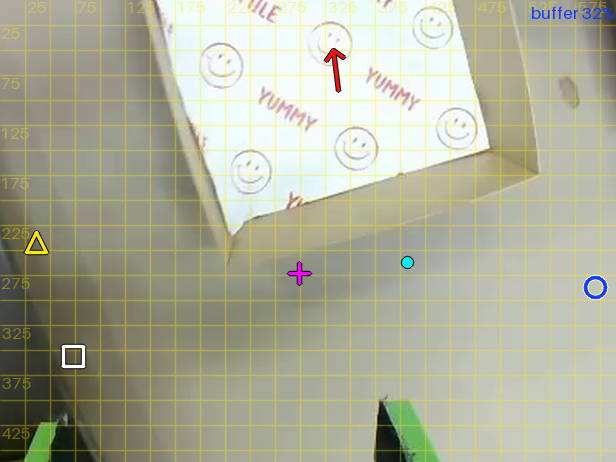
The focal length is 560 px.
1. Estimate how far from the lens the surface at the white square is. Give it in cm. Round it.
23 centimetres.
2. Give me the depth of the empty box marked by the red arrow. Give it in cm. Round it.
22 centimetres.
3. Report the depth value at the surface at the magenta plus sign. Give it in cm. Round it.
24 centimetres.
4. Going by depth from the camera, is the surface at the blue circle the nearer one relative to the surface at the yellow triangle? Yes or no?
No.
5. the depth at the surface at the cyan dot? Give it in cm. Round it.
25 centimetres.
